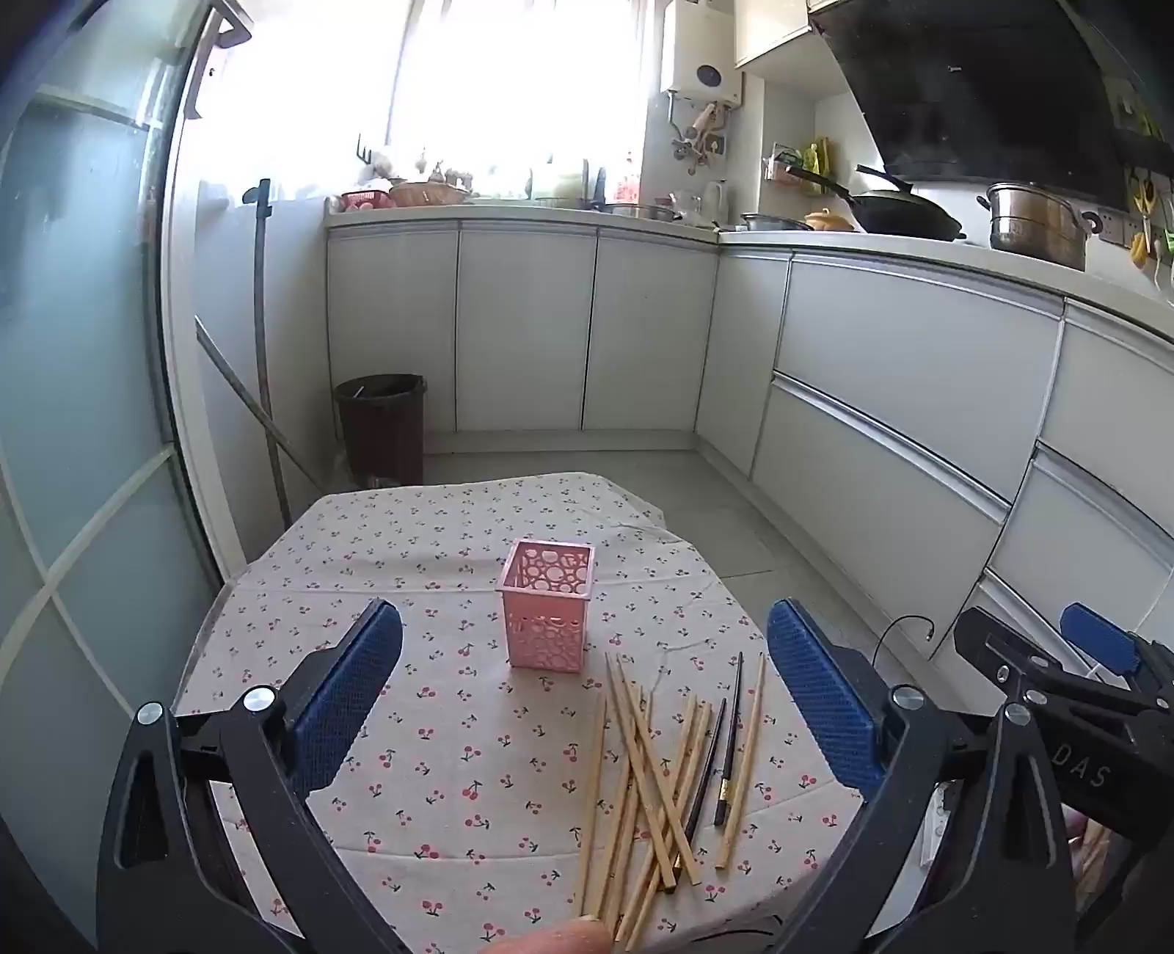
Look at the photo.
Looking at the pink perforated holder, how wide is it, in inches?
2.7 inches

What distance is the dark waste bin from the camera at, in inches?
40.0 inches

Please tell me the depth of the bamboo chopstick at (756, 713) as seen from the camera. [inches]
14.0 inches

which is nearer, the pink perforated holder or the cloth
the cloth

